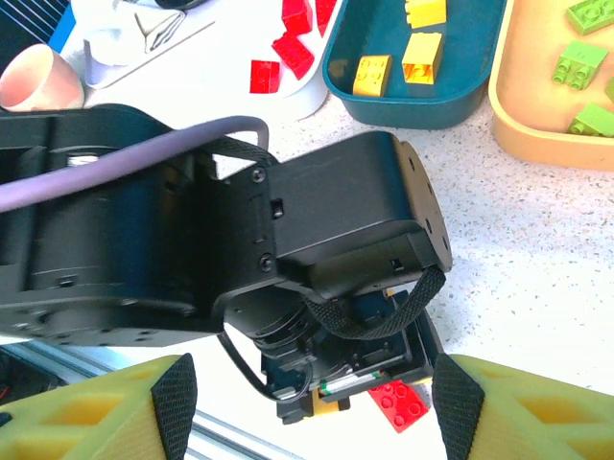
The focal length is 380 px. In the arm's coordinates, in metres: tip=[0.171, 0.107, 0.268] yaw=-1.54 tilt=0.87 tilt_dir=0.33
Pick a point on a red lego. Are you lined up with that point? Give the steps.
Red lego: at (400, 402)
Spot straight below the gripper: (393, 375)
Error right in the image: about -0.010 m
Error up in the image: about -0.020 m
Image right, in the arm's axes = (cos(yaw), sin(yaw)) = (cos(-1.54), sin(-1.54)) = (0.031, -1.000)
Image up, in the arm's axes = (-sin(yaw), cos(yaw)) = (1.000, 0.031)
Move = error right * image right + error up * image up = -0.010 * (0.031, -1.000) + (-0.020) * (1.000, 0.031) = (-0.020, 0.009) m
Goal = tip + move = (0.171, 0.107) + (-0.020, 0.009) = (0.151, 0.116) m
Distance to move = sqrt((-0.020)^2 + 0.009^2) = 0.022 m
Lined up (within 0.02 m)? 0.022 >= 0.02, so no
